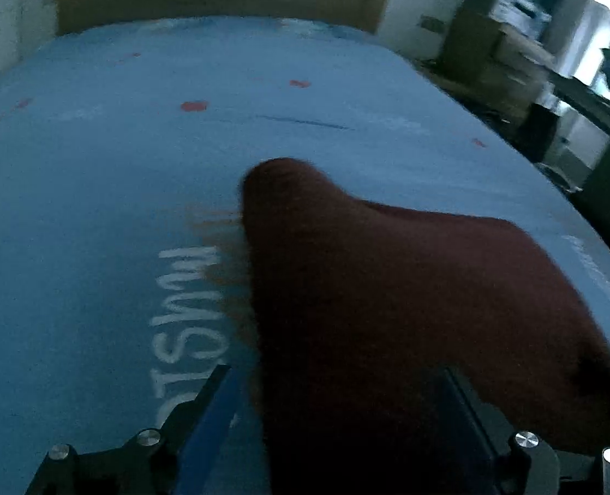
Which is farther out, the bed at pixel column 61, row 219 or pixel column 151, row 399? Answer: bed at pixel column 61, row 219
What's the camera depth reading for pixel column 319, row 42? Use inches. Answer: 45.6
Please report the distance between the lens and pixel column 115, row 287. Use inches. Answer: 8.9
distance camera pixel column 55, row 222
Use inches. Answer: 10.5
